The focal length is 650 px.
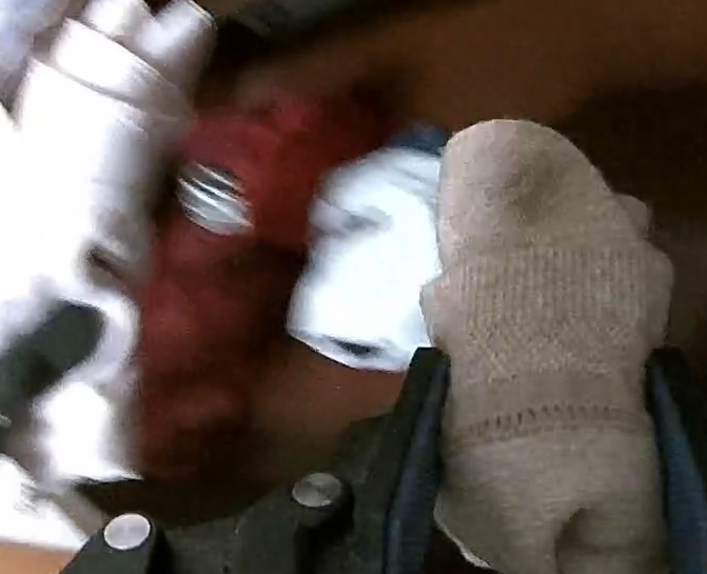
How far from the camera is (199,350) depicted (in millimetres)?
293

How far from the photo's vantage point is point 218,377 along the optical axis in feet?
0.96

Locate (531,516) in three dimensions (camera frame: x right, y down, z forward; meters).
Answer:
(0.026, 0.036, 0.094)

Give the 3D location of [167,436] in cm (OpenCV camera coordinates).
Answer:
(-9.1, 7.1, 29.5)

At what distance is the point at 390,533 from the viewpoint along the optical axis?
0.264 ft

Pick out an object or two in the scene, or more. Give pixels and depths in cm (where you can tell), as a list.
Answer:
- beige sock (552, 308): 10.9 cm
- white sock (62, 171)

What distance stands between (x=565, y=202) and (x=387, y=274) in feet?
0.27

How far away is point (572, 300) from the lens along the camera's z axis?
0.357 ft

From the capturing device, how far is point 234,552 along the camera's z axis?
0.07 m

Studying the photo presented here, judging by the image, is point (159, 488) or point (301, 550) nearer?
point (301, 550)

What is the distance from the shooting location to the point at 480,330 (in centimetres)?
11.1

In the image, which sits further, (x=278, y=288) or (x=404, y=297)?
(x=278, y=288)

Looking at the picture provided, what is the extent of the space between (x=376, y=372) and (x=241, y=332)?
0.09 m

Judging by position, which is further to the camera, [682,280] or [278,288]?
[278,288]

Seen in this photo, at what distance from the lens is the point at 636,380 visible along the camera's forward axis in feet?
0.34

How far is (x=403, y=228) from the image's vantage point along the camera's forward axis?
197mm

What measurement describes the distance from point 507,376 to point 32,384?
0.12 metres
